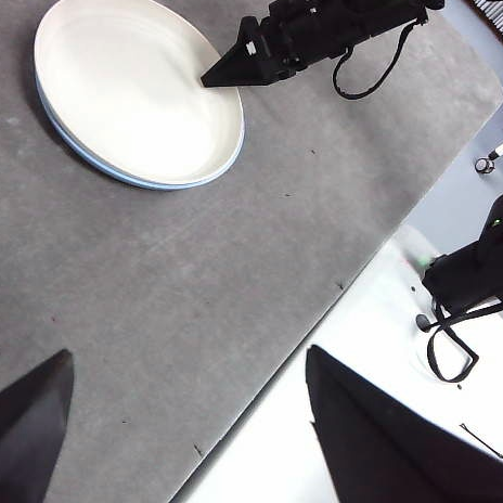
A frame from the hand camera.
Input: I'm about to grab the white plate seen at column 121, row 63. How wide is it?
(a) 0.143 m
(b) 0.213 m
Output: b
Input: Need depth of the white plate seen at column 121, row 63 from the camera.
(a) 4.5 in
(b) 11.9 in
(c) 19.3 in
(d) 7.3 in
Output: c
